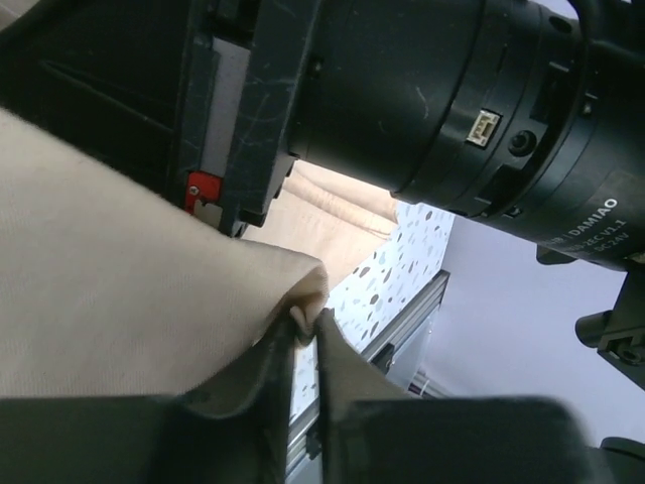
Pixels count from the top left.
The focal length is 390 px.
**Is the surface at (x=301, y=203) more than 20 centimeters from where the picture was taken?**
yes

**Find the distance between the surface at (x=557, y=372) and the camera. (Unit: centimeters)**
68

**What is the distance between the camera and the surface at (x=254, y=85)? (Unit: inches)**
3

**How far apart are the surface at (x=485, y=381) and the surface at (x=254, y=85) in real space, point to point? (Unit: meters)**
0.85

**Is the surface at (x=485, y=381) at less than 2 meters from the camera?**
yes

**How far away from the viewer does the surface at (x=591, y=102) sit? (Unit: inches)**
3

